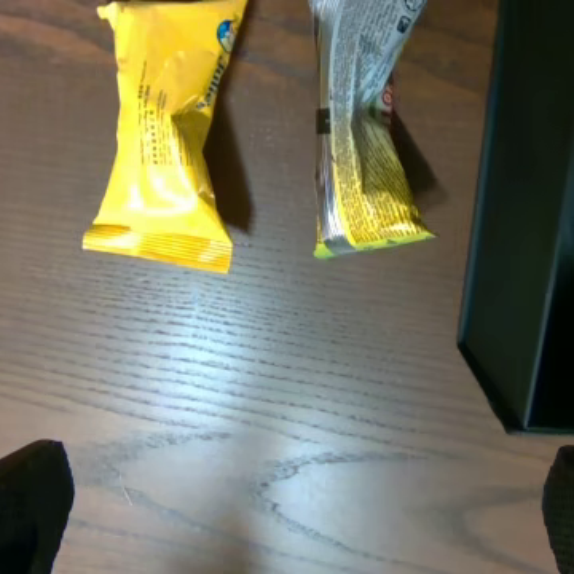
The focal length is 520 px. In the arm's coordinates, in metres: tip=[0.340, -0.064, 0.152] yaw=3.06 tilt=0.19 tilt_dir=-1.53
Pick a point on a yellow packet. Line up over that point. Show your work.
Yellow packet: at (160, 222)
Where the gripper would land: (310, 269)
Gap right in the image ~ -0.062 m
Gap up in the image ~ 0.026 m
Image right, in the arm's axes = (cos(yaw), sin(yaw)) = (cos(3.06), sin(3.06)) = (-0.997, 0.082)
Image up, in the arm's axes = (-sin(yaw), cos(yaw)) = (-0.082, -0.997)
Move = gap right * image right + gap up * image up = -0.062 * (-0.997, 0.082) + 0.026 * (-0.082, -0.997) = (0.060, -0.031) m
Goal = tip + move = (0.340, -0.064) + (0.060, -0.031) = (0.400, -0.095) m
Distance to move = sqrt(0.060**2 + (-0.031)**2) = 0.068 m
Already lined up (within 0.02 m)? 0.068 >= 0.02, so no
